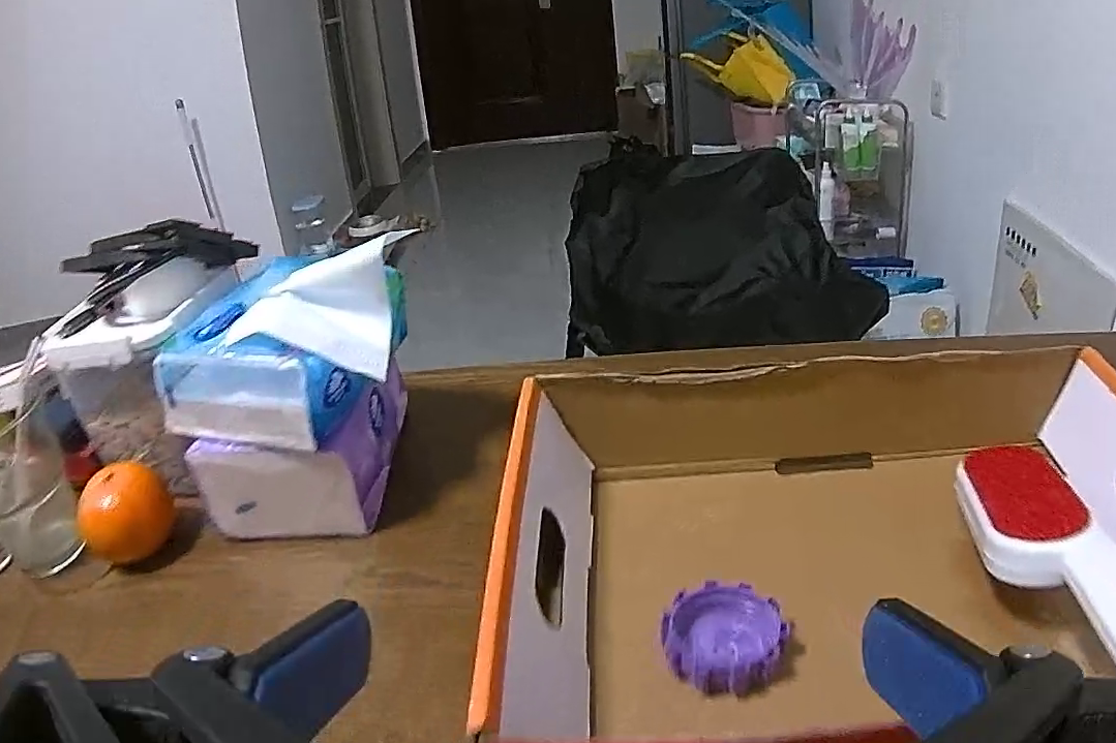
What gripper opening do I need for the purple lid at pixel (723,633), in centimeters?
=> 5.4 cm
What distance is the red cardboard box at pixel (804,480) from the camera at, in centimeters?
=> 43.1 cm
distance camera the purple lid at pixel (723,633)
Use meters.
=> 0.321 m
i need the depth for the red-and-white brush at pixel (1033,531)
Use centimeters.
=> 29.8 cm
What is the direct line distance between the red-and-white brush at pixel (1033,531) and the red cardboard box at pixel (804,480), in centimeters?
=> 15.3 cm
